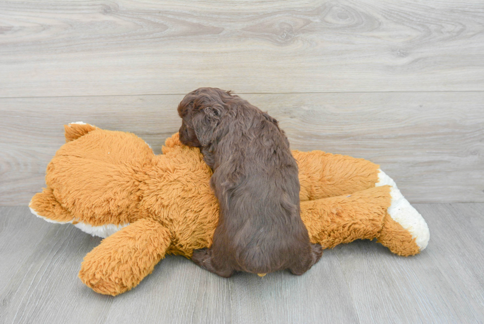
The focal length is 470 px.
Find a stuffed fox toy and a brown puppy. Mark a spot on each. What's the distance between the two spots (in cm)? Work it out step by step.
Stuffed fox toy: at (189, 206), depth ≈ 68.2 cm
Brown puppy: at (248, 187), depth ≈ 62.8 cm
Difference in the image plane ≈ 9.0 cm
Depth difference = 68.2 − 62.8 = 5.4 cm
Distance = √(difference in the image plane² + depth difference²) = √(9.0² + 5.4²) = 10.5 cm
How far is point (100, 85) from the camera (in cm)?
78.8
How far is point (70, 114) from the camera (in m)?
0.807
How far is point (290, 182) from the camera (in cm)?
64.7
